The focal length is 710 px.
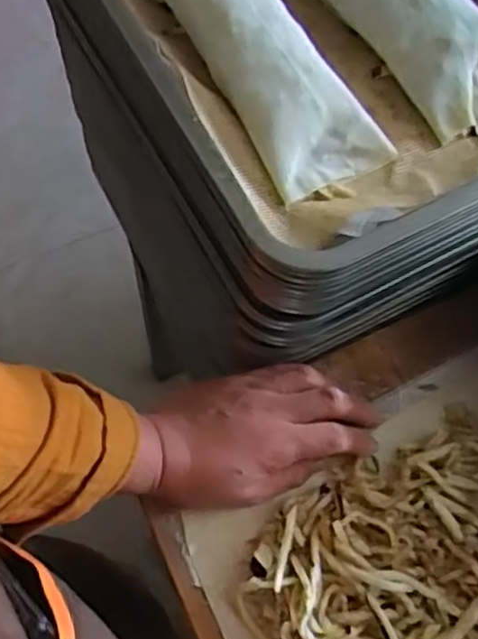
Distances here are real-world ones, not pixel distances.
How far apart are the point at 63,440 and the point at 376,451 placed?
0.224 m

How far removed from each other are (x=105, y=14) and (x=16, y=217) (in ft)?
3.854

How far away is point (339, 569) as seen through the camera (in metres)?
0.461

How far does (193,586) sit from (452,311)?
270mm

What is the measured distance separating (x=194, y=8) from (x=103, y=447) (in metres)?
0.282

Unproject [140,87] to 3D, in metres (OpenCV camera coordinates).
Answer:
(-0.064, -0.151, 0.456)

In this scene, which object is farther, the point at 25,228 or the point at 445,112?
the point at 25,228

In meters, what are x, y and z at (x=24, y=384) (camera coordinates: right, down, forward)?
(-0.118, 0.036, 0.387)

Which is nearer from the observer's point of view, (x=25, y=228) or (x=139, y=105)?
(x=139, y=105)

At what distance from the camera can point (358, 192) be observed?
43.9cm

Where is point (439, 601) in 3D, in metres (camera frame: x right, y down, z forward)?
(0.127, 0.179, 0.464)

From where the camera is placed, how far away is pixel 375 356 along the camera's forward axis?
52.8cm

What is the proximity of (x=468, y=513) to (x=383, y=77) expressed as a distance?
0.296 meters

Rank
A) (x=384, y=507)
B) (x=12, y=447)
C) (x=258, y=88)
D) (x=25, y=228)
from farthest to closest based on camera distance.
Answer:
(x=25, y=228) > (x=384, y=507) > (x=258, y=88) > (x=12, y=447)

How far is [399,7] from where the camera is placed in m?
0.462

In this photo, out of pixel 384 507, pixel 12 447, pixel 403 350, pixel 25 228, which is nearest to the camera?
pixel 12 447

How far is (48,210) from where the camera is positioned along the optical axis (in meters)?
1.555

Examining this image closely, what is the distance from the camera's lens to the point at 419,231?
1.281 ft

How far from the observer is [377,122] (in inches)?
18.26

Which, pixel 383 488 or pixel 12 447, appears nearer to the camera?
pixel 12 447

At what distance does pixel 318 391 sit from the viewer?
1.558 feet

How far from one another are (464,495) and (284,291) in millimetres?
202

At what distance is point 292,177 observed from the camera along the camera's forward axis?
1.408 ft
